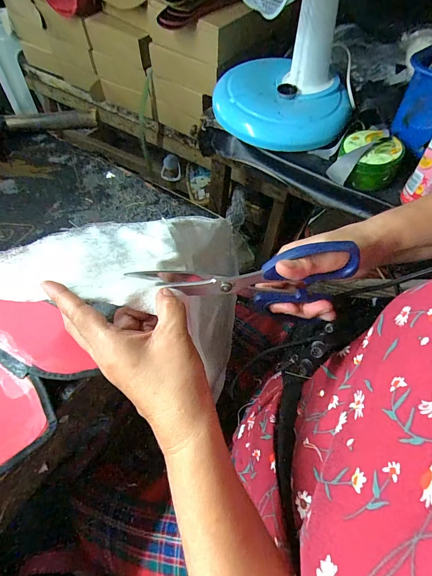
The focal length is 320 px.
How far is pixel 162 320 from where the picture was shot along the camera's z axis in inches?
9.02

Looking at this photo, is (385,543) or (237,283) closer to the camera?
(385,543)

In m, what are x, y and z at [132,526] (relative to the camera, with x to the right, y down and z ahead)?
(-0.102, 0.293, 0.391)

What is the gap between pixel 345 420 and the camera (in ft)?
0.713

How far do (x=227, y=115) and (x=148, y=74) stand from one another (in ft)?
1.287

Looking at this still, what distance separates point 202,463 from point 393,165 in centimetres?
55.0

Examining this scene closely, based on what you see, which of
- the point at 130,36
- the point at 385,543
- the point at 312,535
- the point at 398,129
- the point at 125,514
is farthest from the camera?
the point at 130,36

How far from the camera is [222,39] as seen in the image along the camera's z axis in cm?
73.0

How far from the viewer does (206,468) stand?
0.198m

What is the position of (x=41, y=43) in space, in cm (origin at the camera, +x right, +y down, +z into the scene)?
(-66.0, -92.5, 120.3)

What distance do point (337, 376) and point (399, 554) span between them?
15.3cm

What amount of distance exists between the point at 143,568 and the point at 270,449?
0.223 meters

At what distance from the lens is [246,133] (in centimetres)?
63.0

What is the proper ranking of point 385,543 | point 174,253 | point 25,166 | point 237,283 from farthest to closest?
1. point 25,166
2. point 174,253
3. point 237,283
4. point 385,543

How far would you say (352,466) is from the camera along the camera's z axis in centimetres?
18.6

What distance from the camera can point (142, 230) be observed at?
340 millimetres

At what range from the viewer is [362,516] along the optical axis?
16.2cm

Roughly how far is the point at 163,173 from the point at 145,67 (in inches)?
15.74

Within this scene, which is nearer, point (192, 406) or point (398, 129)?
point (192, 406)

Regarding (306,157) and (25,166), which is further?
(306,157)

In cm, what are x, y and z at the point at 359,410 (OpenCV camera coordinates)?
(9.4, 8.1, 21.0)

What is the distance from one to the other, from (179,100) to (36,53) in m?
0.722

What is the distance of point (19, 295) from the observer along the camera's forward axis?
0.817ft
